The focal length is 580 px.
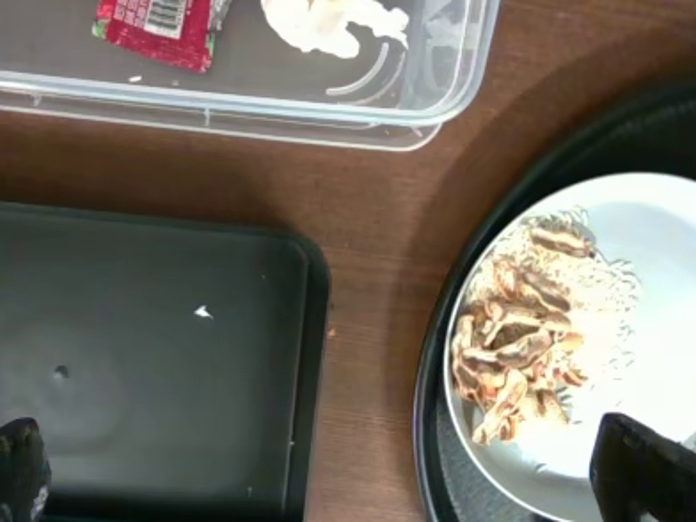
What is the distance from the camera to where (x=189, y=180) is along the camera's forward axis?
0.290 meters

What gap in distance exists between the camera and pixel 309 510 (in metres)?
0.322

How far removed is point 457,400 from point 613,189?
131mm

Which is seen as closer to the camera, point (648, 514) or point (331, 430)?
point (648, 514)

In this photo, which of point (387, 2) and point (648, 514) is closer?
point (648, 514)

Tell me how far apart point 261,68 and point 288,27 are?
0.028m

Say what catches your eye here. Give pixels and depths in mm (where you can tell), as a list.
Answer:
- clear tub (455, 93)
- grey plate (695, 332): 316 mm
- flat black tray (75, 350): 296 mm

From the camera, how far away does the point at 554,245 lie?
300mm

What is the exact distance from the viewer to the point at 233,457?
311 mm

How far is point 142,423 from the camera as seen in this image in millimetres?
305

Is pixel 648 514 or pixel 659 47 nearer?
pixel 648 514

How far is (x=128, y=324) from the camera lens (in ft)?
0.972

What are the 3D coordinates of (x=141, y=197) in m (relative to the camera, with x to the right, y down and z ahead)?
(-0.106, -0.032, 0.290)

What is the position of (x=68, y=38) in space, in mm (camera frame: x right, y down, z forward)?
(-138, -110, 274)

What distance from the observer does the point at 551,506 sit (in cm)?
31.8

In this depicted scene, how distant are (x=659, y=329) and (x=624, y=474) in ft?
0.844

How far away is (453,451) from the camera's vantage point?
0.316 metres

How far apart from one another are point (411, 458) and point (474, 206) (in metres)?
0.142
